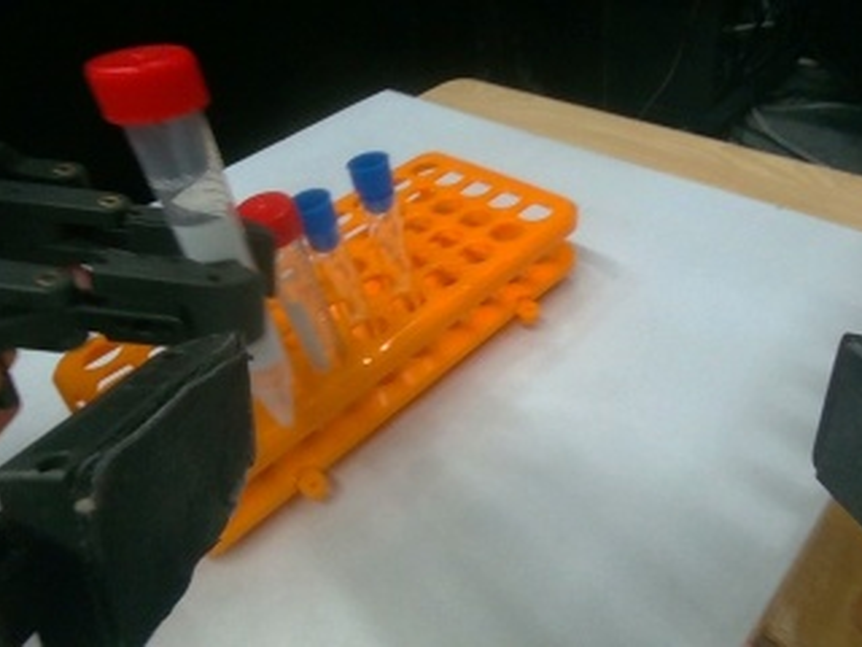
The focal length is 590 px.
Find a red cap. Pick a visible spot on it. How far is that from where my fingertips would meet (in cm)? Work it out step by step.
Where the fingertips would meet: at (519, 356), depth ≈ 11.2 cm
Red cap: at (146, 79), depth ≈ 12.3 cm
Ahead = object depth - fingertip depth = 12.3 - 11.2 = 1.1 cm
Right of the fingertips ≈ -7.8 cm
Down from the fingertips ≈ -5.8 cm
Total distance = √(ahead² + right² + down²) = √(1.1² + (-7.8)² + (-5.8)²) = 9.8 cm
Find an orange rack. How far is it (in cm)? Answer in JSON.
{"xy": [488, 222], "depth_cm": 30.7}
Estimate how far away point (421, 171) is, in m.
0.369
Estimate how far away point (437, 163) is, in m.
0.363
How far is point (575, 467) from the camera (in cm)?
24.9
